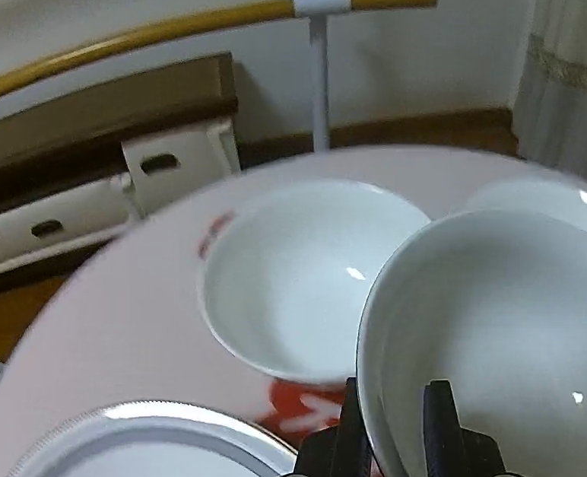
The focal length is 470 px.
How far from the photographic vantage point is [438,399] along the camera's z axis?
10.6 cm

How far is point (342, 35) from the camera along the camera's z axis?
131.5 cm

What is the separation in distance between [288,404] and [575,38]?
1151mm

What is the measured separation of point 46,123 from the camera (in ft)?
3.867

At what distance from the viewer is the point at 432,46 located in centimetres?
138.9

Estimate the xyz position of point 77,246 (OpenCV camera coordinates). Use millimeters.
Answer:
(-608, 16, 1214)

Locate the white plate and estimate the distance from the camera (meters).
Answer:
[515, 345], 0.156 meters

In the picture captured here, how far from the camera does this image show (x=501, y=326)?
15.8cm

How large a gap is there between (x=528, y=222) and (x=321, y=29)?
0.961m

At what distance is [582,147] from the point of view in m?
1.084

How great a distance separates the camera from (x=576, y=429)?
0.457ft

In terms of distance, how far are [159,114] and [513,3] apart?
3.798 feet

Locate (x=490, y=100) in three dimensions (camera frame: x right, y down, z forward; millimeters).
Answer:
(711, -527, 1581)

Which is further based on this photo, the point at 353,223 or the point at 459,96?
the point at 459,96

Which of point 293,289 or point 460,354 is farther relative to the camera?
point 293,289

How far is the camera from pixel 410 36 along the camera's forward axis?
4.440 ft

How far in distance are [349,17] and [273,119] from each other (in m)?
0.397

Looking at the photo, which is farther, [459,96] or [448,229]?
[459,96]

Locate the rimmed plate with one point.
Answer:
(90, 474)
